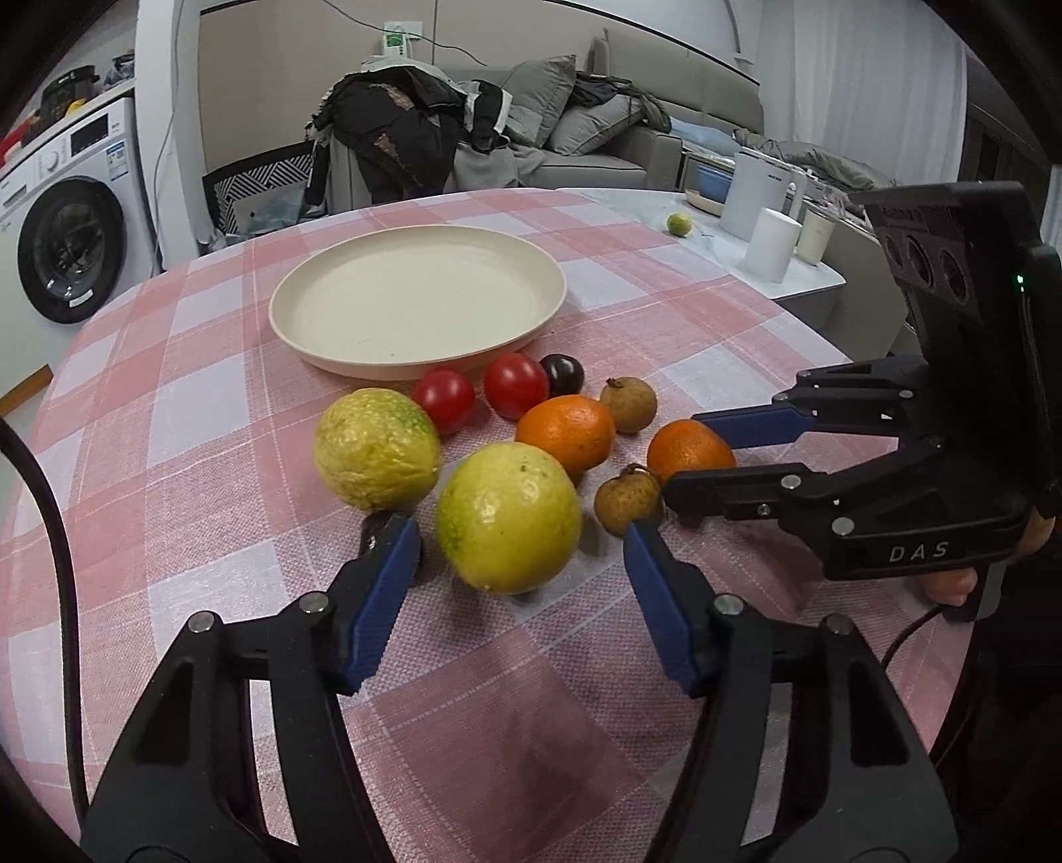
Query: Judging from the image, how far is the big yellow-green fruit near (506, 514) from the cream plate near (396, 304)?
[1] 45 centimetres
[2] 20 centimetres
[3] 13 centimetres
[4] 30 centimetres
Result: 2
Query: depth check: the big yellow-green fruit near (506, 514) vs the cream plate near (396, 304), which is farther
[1] the big yellow-green fruit
[2] the cream plate
Result: 2
Query: Is the big yellow-green fruit near (506, 514) more than 10 centimetres in width?
[1] No
[2] Yes
Result: 1
